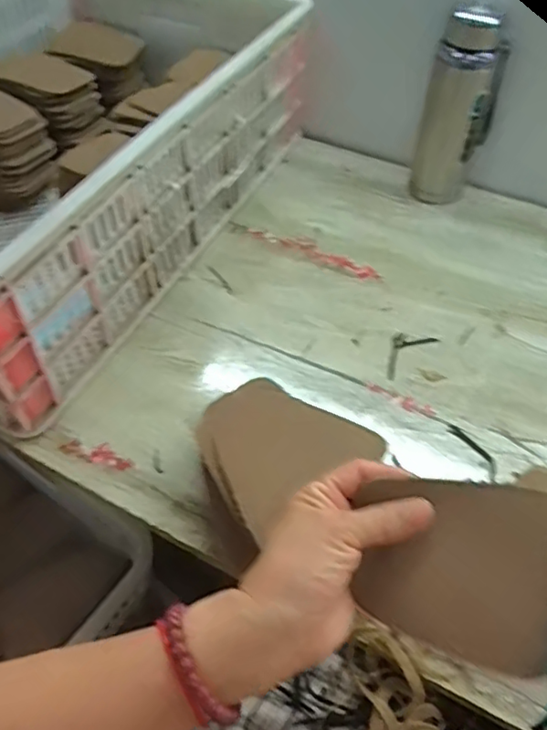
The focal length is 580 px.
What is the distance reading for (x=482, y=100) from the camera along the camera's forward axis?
0.676 metres

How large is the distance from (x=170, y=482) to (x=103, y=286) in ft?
0.652

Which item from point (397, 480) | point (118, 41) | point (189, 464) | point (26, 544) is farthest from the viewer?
point (118, 41)

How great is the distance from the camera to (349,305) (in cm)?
65.0

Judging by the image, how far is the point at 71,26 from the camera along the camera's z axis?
0.920 m

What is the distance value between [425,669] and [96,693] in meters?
0.241

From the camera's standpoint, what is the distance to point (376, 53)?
1.833m

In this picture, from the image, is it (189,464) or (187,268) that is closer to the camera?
(189,464)

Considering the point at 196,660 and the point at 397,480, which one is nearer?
the point at 196,660

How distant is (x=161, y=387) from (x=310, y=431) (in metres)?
0.178

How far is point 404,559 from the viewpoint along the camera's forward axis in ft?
1.084

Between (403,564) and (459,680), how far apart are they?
0.516 ft

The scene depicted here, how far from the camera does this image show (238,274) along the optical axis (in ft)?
2.221

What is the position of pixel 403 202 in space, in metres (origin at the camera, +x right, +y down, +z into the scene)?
(0.174, -0.218, 0.772)

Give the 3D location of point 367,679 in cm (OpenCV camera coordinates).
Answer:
(6.6, 22.1, 42.1)

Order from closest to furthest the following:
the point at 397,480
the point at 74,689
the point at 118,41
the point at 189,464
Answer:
the point at 74,689 < the point at 397,480 < the point at 189,464 < the point at 118,41

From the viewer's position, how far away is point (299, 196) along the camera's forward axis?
2.638 feet

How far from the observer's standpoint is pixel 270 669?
0.301m

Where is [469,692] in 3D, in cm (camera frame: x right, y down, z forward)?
(13.7, 22.8, 41.9)

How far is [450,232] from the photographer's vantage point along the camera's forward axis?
736 mm

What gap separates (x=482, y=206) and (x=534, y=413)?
0.333 meters

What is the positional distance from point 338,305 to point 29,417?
0.335 meters

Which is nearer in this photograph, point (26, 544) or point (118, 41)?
point (26, 544)
